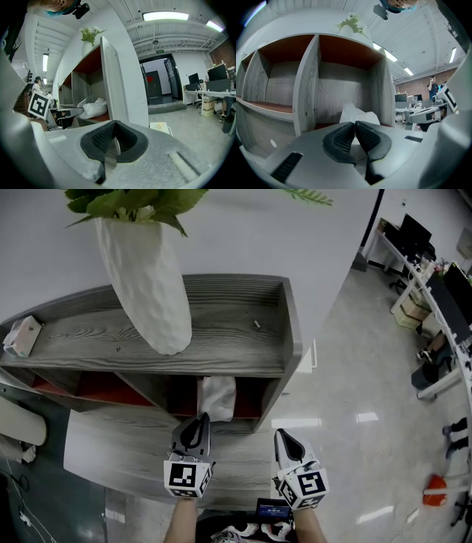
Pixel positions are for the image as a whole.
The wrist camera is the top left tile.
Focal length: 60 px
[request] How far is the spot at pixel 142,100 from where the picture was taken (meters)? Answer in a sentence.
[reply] In camera coordinates, the spot at pixel 142,100 has a depth of 0.230 meters.
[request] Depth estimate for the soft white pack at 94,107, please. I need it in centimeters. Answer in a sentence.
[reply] Relative to the camera, the soft white pack at 94,107 sits at a depth of 21.4 centimeters.
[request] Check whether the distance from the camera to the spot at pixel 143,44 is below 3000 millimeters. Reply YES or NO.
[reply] YES.
